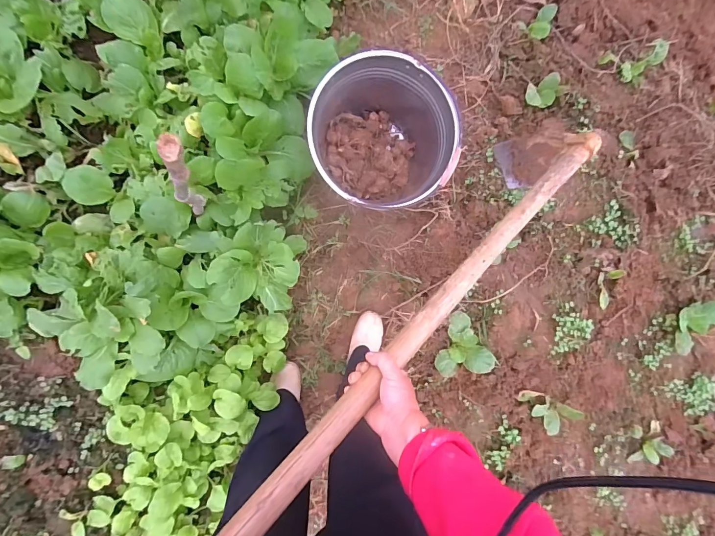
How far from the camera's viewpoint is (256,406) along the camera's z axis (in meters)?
1.030

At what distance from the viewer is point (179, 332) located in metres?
0.944

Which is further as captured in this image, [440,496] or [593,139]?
[593,139]

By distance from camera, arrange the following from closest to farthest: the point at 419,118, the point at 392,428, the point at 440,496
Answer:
the point at 440,496 < the point at 392,428 < the point at 419,118

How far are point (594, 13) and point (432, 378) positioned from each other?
1165mm

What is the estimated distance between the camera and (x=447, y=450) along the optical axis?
0.395 m

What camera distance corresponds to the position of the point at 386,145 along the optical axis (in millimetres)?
1076

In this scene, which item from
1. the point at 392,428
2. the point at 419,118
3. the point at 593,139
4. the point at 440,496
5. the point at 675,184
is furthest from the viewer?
the point at 675,184

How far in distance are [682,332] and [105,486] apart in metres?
1.675

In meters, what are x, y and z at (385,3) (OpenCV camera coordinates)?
(0.084, -0.754, 1.104)

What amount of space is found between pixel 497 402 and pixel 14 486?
49.34 inches

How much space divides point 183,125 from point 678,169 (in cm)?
140.3

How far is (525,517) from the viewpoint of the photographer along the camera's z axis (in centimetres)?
32.1

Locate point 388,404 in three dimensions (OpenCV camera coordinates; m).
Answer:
(0.040, 0.171, 0.469)

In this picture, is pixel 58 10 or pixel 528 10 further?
pixel 528 10

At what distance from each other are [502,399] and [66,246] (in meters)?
1.178

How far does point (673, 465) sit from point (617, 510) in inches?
9.20

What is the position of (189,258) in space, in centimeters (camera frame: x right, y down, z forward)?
(-41.2, -2.3, 97.2)

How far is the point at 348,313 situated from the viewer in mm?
1136

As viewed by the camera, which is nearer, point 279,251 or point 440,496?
point 440,496

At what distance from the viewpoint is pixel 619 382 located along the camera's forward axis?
3.688 ft

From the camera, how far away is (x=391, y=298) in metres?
1.120

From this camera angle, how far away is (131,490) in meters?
0.958
